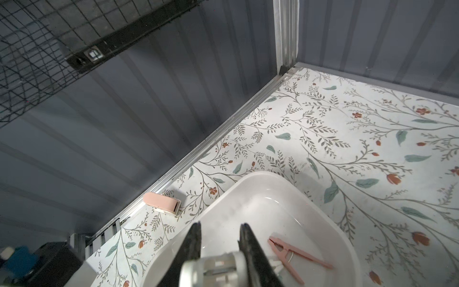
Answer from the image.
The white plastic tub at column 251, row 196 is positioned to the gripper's right.
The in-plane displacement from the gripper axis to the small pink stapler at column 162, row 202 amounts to 0.111 m left and 0.135 m down.
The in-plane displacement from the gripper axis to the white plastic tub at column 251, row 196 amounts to 0.044 m right and 0.100 m down.
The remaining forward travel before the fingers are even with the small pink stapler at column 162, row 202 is 0.150 m.
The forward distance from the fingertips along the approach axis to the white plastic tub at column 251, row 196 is 0.130 m.
